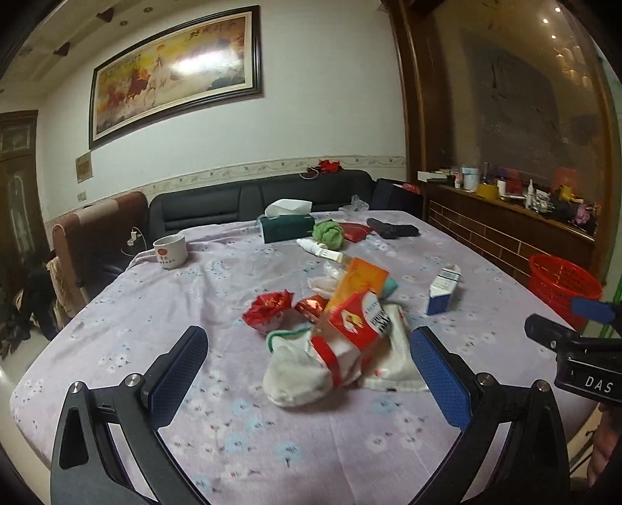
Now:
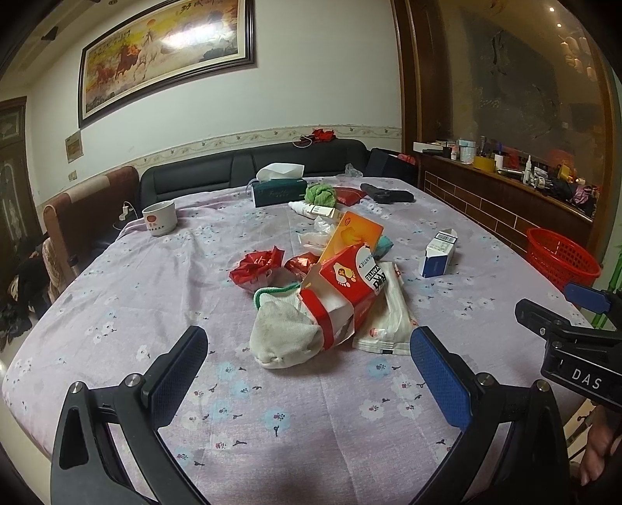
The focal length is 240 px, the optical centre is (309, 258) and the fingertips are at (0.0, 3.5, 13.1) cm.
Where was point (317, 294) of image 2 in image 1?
[326, 340]
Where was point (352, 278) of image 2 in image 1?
[359, 324]
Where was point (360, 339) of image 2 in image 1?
[366, 378]
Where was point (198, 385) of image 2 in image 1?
[214, 419]
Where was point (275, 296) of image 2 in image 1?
[287, 340]
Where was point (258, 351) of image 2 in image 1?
[271, 391]
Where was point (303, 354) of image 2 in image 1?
[314, 394]
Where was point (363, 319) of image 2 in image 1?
[369, 359]
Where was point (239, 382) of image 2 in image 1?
[253, 418]
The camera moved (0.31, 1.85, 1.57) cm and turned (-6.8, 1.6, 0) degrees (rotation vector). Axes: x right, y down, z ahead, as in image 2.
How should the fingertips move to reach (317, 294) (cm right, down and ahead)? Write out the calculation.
Same point in image 1: (326, 340)
Lens distortion: too large to triangulate
Depth ≈ 19.6 cm
Right of the camera = (x - centre x) · depth / focal length = (317 - 309) · 19.6 / 240 = 0.7 cm
Down from the camera = (y - centre y) · depth / focal length = (294 - 258) · 19.6 / 240 = 2.9 cm
From the fingertips = (right, down, depth) - fingertips = (0.7, 2.9, 19.6) - (0.0, 3.5, 13.1) = (0.7, -0.6, 6.5) cm
Would closing now pinch that exact spot? no
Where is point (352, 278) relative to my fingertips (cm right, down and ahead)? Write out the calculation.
Same point in image 1: (359, 324)
Lens distortion: too large to triangulate
Depth ≈ 21.0 cm
Right of the camera = (x - centre x) · depth / focal length = (352 - 309) · 21.0 / 240 = 3.8 cm
Down from the camera = (y - centre y) · depth / focal length = (278 - 258) · 21.0 / 240 = 1.8 cm
From the fingertips = (right, down, depth) - fingertips = (3.8, 1.8, 21.0) - (0.0, 3.5, 13.1) = (3.8, -1.7, 7.9) cm
Would closing now pinch that exact spot? no
